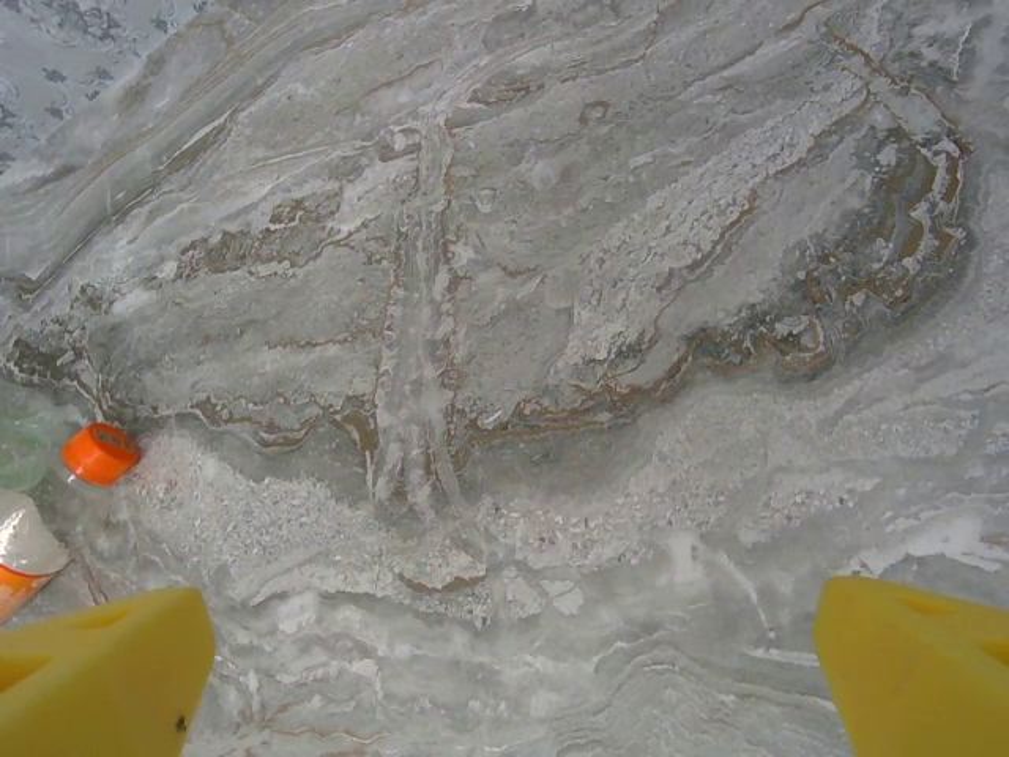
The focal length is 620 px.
gripper opening for the orange cap (cm): 3.1
